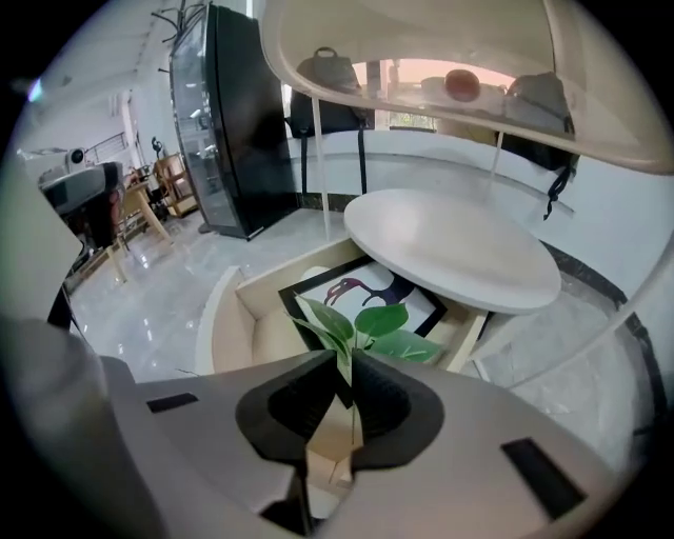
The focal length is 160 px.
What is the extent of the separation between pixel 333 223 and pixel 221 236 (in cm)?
61.8

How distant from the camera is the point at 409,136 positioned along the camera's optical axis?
470 mm

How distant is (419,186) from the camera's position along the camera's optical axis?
23.31 inches

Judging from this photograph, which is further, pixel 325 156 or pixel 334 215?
pixel 334 215

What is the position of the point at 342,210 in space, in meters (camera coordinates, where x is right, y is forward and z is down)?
(0.013, 0.834, -0.331)

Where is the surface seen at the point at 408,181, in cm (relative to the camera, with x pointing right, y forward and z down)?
(28.8, 59.9, -38.1)

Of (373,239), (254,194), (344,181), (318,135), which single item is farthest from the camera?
(344,181)

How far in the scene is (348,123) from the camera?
546 millimetres

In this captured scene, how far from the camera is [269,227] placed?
0.76 metres

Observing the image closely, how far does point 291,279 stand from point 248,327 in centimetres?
9.8

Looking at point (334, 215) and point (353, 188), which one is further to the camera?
point (334, 215)

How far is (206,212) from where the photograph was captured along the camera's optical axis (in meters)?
0.68

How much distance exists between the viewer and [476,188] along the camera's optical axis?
0.48m

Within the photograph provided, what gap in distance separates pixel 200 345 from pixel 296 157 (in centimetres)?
92.0

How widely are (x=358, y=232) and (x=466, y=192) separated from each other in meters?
0.62

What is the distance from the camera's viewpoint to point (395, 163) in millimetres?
574

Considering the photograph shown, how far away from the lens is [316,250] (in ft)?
0.82

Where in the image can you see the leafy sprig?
(371, 324)

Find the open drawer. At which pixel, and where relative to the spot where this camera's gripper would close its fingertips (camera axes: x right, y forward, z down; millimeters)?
(252, 328), offset (-129, 113, 36)
